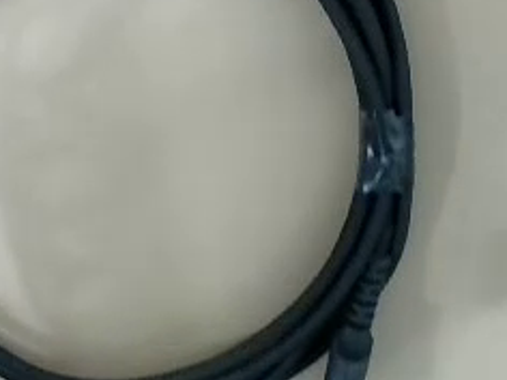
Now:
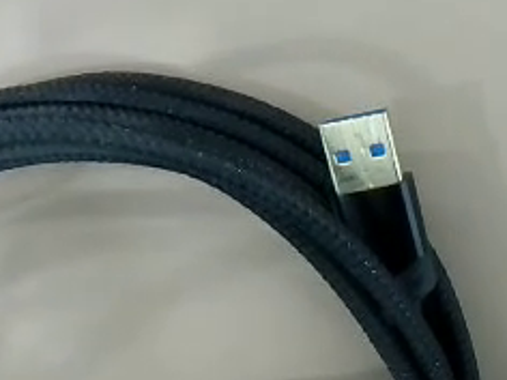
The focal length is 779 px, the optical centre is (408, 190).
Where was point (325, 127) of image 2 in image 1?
out of view
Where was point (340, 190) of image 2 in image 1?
out of view
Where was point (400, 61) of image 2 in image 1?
out of view
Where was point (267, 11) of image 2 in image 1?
out of view
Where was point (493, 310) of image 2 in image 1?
out of view
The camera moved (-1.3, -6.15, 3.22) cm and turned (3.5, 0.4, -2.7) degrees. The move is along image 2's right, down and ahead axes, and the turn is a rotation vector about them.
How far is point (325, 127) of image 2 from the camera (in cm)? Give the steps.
Same point in image 1: out of view, so can't triangulate
Depth: about 12.8 cm
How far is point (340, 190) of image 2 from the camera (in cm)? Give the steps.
Same point in image 1: out of view, so can't triangulate
Depth: about 13.0 cm
